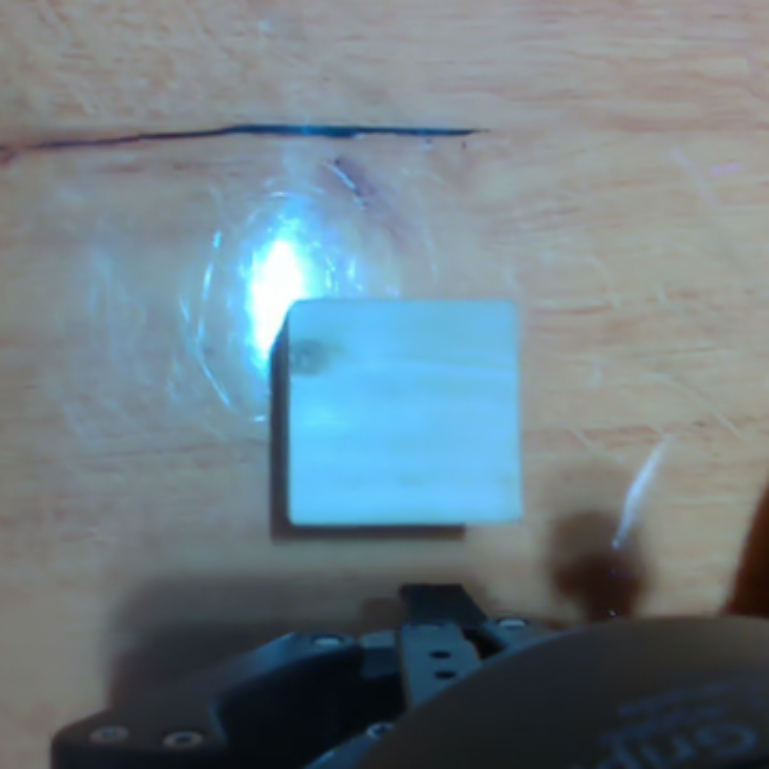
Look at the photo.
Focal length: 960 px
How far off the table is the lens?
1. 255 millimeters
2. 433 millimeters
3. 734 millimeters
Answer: 1
